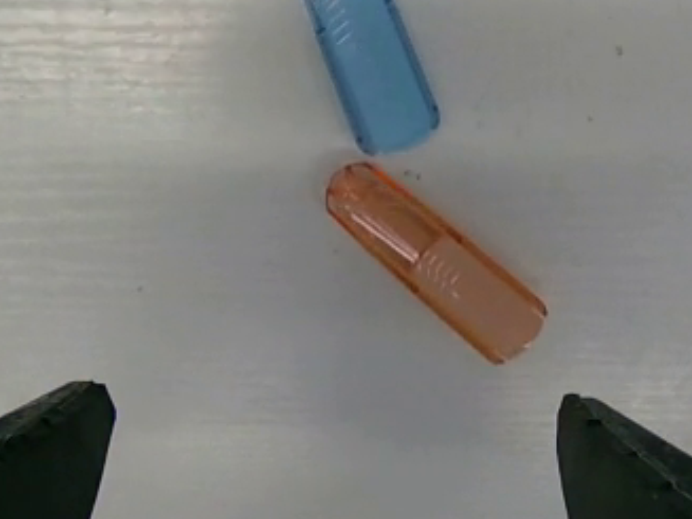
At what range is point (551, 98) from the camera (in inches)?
10.59

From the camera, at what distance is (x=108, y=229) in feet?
0.866

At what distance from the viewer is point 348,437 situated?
28.8 centimetres

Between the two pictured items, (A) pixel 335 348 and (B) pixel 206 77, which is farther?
(A) pixel 335 348

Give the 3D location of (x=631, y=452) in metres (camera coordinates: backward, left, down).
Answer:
(-0.108, -0.038, 0.026)

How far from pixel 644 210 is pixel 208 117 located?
0.147 metres

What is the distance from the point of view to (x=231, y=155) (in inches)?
10.33

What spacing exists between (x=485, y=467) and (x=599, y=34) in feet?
0.499

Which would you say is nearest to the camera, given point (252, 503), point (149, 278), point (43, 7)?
point (43, 7)

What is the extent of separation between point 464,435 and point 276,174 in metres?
0.113

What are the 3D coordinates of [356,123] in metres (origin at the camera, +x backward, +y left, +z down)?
(-0.255, -0.003, -0.041)

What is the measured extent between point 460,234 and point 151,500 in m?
0.141

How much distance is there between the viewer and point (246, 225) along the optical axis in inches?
10.54

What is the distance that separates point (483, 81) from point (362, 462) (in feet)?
0.445

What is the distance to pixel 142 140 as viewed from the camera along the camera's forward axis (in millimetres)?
259

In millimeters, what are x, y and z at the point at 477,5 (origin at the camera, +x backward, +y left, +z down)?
(-260, -40, -78)

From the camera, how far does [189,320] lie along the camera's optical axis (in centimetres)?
27.3

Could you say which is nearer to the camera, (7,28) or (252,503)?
(7,28)

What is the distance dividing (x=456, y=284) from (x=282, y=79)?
0.276 ft

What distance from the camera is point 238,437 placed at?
0.931ft

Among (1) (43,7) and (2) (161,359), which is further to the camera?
(2) (161,359)

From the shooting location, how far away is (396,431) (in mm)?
290

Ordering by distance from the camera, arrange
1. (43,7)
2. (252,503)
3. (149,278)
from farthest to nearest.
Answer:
(252,503), (149,278), (43,7)
